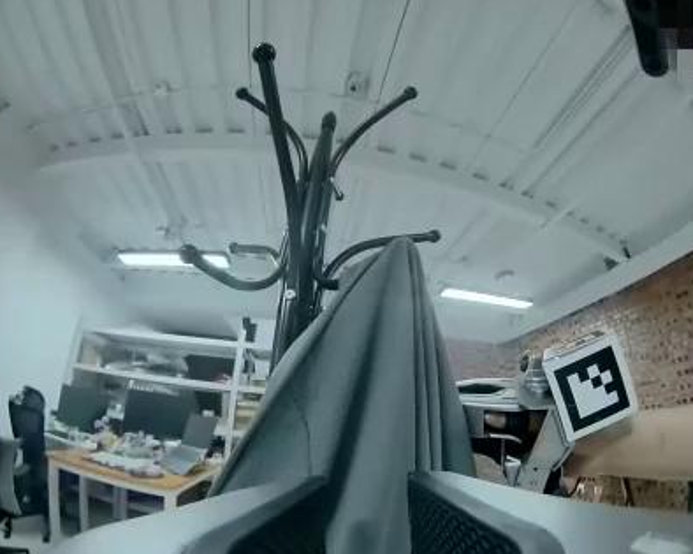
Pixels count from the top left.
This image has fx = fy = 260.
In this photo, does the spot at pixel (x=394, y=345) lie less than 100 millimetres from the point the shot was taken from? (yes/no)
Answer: No
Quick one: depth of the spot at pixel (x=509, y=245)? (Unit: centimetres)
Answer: About 245.6 centimetres.
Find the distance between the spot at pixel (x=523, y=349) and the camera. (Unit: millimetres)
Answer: 3271 millimetres from the camera.
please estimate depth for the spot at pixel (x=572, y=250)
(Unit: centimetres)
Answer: The spot at pixel (x=572, y=250) sits about 233.6 centimetres away.
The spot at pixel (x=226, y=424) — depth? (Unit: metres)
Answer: The depth is 2.103 metres.
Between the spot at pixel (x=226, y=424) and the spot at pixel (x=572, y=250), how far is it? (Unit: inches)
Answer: That's roughly 154.1 inches.
